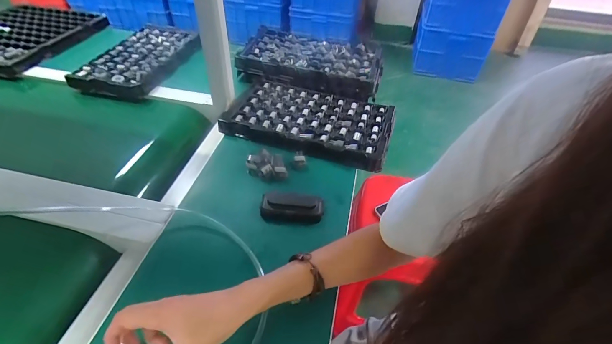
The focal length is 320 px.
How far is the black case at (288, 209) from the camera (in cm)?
55.6
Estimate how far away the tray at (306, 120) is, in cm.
73.2
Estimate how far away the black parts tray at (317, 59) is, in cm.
87.2
